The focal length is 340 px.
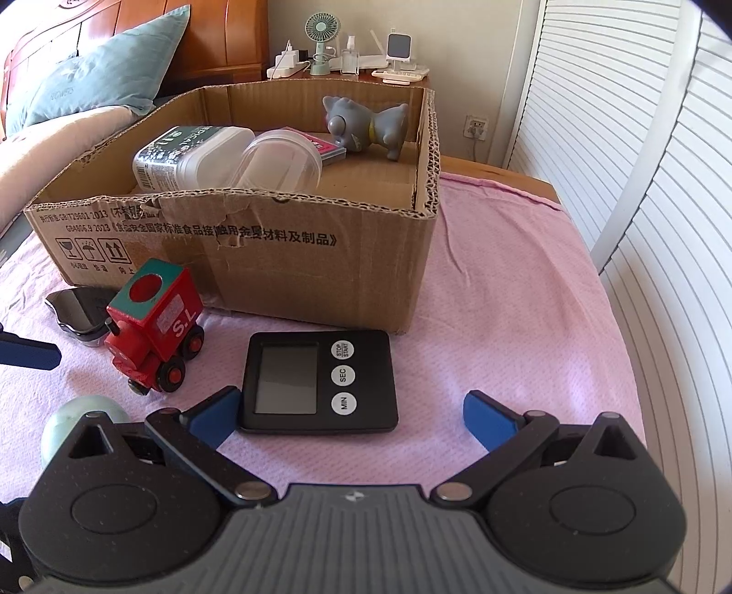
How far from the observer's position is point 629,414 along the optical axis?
0.14 meters

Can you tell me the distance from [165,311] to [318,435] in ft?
0.28

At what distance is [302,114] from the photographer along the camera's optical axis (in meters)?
0.31

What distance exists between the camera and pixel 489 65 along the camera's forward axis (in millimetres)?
855

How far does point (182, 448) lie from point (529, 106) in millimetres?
1207

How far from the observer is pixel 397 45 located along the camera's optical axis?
71.5 centimetres

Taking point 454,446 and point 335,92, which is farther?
point 335,92

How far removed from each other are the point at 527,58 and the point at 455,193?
1016 mm

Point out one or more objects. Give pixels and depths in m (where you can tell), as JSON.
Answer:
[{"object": "pink flat packet", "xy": [327, 146]}, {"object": "clear round container", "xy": [284, 160]}, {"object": "green label", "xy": [177, 140], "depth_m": 0.206}, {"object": "black digital timer", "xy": [317, 381], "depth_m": 0.151}, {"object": "pink-clothed desk", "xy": [503, 283], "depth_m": 0.205}, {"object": "grey toy animal", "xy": [366, 123], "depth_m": 0.251}]

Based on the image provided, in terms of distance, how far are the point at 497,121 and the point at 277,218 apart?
1228mm

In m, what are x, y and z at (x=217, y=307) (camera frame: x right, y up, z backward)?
(-0.076, 0.004, -0.179)

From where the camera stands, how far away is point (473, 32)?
0.78 metres

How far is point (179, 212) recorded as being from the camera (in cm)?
12.7

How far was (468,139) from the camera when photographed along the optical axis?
109.3 centimetres

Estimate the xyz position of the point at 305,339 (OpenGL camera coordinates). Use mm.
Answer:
(-24, -12, -165)

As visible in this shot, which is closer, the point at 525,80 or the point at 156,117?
the point at 156,117

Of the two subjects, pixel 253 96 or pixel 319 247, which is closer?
pixel 319 247

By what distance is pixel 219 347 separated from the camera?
170 mm
